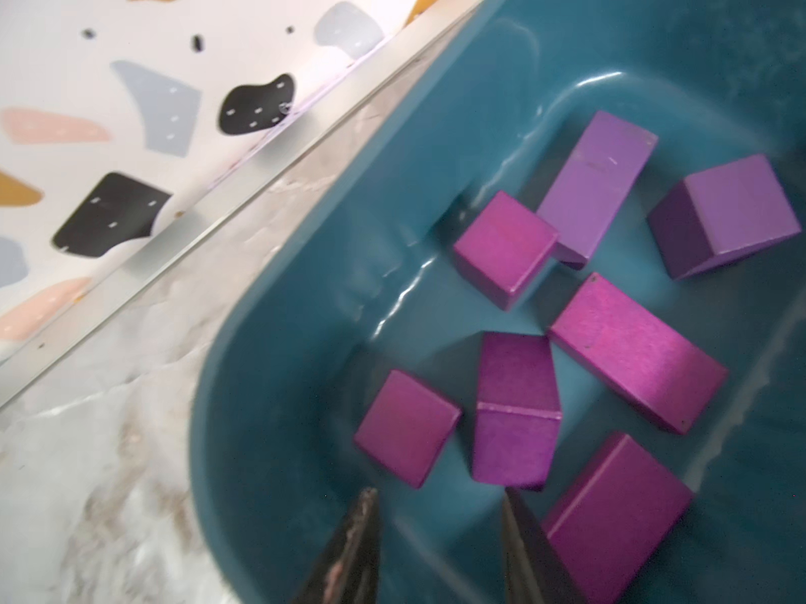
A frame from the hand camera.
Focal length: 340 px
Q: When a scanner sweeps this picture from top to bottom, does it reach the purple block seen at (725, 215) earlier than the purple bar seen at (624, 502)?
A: Yes.
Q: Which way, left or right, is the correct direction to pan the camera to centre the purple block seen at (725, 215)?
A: Right.
